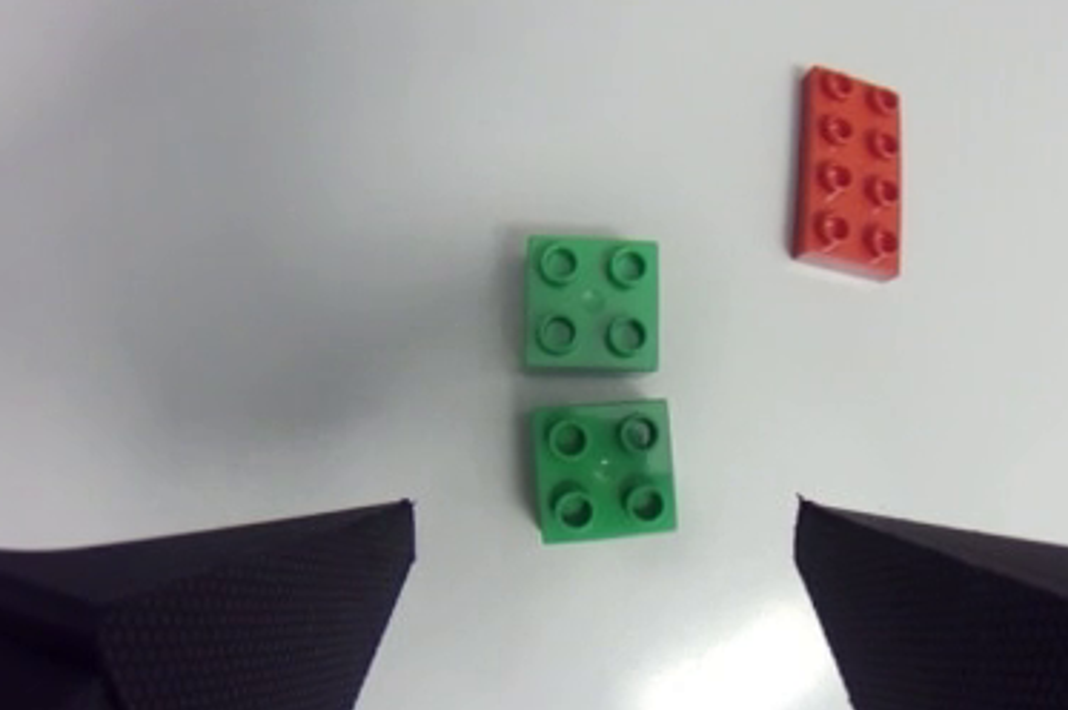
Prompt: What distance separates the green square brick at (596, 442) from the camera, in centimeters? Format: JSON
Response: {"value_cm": 14.6}

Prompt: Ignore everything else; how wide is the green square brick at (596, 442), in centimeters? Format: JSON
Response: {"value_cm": 3.1}

